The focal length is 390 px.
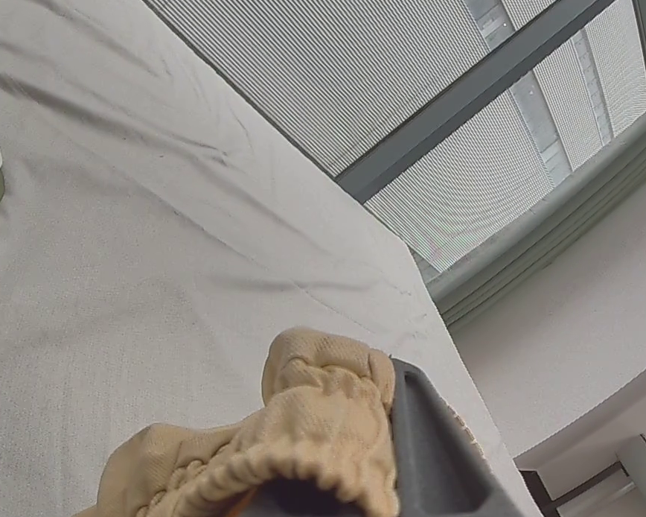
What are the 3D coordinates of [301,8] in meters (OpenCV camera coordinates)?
(-0.083, -0.764, 1.032)

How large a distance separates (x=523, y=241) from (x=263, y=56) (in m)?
1.435

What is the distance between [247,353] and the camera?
0.490m

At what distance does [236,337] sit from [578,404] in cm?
175.1

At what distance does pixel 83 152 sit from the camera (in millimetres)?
428

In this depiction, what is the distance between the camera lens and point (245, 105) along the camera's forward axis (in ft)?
3.507

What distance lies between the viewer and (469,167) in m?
1.508

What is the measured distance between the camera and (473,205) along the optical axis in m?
1.657

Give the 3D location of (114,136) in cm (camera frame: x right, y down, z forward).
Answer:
(-29.8, -15.7, 49.4)

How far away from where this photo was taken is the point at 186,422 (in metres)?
0.363

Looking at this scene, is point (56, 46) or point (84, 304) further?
point (56, 46)

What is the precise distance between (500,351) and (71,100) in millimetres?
2021

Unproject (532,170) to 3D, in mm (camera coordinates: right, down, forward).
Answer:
(967, -374, 1587)

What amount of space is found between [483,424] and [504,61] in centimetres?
125.6

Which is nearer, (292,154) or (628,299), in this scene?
(292,154)

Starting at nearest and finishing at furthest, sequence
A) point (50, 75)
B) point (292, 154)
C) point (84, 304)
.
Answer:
point (84, 304) < point (50, 75) < point (292, 154)

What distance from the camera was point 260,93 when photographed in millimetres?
1206

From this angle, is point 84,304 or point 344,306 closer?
point 84,304

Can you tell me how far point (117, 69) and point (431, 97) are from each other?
1.143 m

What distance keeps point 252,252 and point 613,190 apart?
190.6 cm

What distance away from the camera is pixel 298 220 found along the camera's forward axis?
880mm

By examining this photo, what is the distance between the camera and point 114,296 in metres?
0.377

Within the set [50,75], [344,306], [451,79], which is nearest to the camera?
[50,75]
